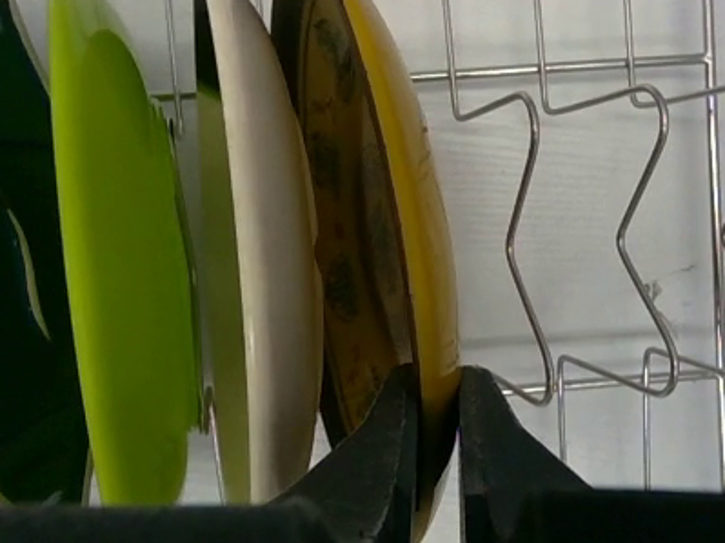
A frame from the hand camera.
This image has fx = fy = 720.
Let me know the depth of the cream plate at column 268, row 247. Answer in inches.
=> Close to 4.9 in.
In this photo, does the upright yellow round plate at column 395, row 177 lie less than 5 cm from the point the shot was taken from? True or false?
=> False
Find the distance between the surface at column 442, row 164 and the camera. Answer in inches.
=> It's roughly 10.1 in from the lens.
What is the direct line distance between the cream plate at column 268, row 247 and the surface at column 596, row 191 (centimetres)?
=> It comes to 16.7 cm.
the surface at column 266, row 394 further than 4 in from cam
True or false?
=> True
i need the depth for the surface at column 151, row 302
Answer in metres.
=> I'd estimate 0.149 m.
